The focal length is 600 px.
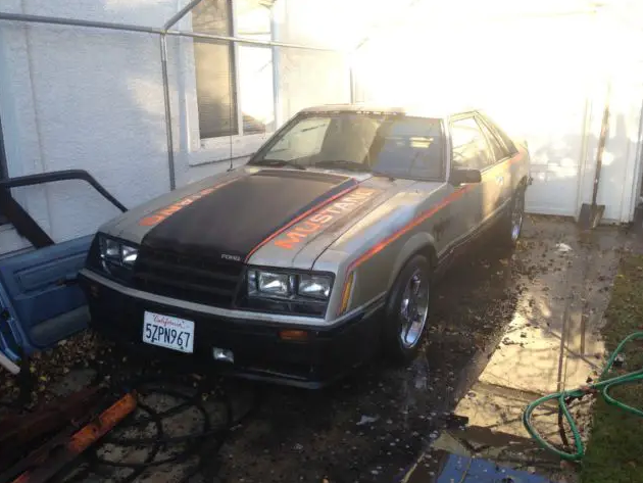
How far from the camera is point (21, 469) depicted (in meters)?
2.77

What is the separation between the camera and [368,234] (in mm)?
3427

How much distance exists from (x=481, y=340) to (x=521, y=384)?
2.17ft

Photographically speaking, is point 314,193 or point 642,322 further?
point 642,322

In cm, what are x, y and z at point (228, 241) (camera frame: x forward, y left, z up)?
(333, 51, 0)

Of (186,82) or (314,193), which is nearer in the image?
(314,193)

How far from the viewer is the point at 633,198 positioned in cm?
748

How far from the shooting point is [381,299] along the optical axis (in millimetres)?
3504

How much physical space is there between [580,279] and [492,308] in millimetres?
1264

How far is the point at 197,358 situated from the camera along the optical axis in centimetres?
327

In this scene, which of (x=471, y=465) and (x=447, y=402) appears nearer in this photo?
(x=471, y=465)

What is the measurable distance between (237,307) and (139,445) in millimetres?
867

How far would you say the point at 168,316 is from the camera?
3.28m

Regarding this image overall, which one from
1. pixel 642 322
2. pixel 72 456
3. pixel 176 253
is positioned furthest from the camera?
pixel 642 322

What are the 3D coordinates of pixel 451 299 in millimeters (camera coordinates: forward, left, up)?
(5195, -1122, -501)

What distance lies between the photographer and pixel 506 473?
9.52ft

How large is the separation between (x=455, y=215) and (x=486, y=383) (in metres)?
1.33

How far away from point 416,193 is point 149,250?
179 centimetres

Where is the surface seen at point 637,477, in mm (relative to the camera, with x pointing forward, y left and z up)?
(2848, -1494, -1115)

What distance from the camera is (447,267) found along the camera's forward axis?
457cm

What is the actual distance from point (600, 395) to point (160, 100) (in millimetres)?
4292

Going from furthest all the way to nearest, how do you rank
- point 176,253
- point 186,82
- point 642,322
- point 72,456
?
point 186,82
point 642,322
point 176,253
point 72,456

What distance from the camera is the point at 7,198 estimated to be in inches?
169
